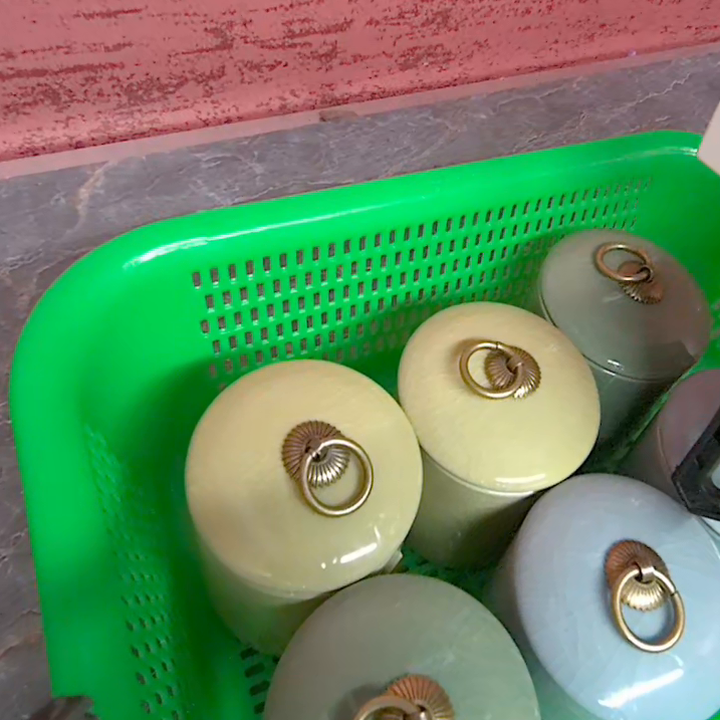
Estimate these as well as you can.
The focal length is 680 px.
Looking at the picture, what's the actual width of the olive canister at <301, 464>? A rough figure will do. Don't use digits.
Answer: Eight centimetres
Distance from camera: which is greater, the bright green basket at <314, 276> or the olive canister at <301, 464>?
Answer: The bright green basket
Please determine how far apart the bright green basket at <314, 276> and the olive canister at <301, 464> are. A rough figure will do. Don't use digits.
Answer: Eleven centimetres
